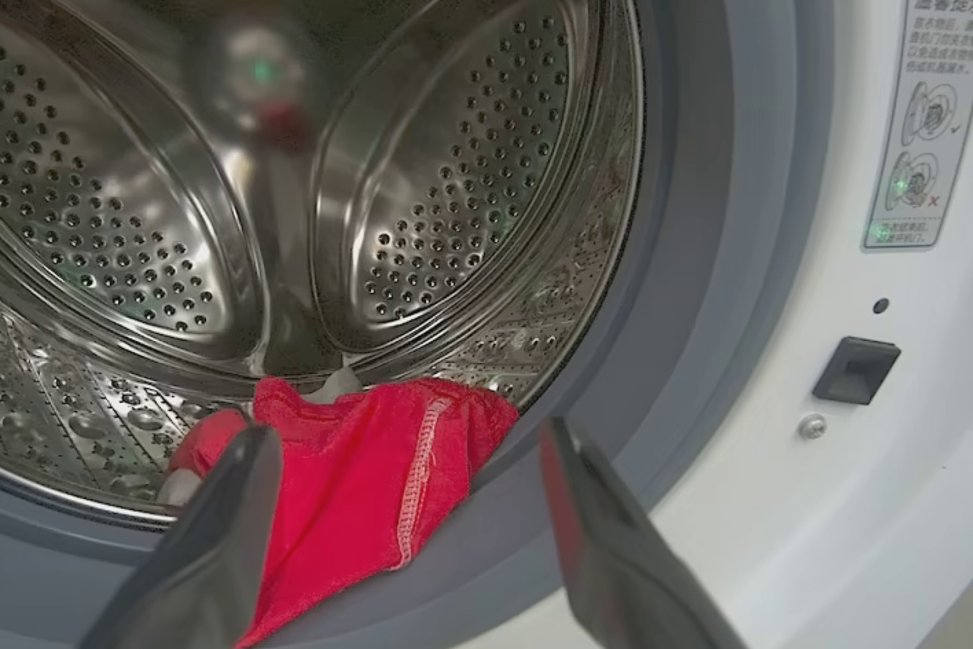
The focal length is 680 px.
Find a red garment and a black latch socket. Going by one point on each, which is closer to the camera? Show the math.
Red garment: pixel (358, 492), depth: about 24.3 cm
Black latch socket: pixel (856, 371), depth: about 20.3 cm
Comparison: 20.3 < 24.3
Closer: black latch socket
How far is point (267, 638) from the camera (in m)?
0.231
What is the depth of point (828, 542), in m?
0.230
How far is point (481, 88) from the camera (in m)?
0.453
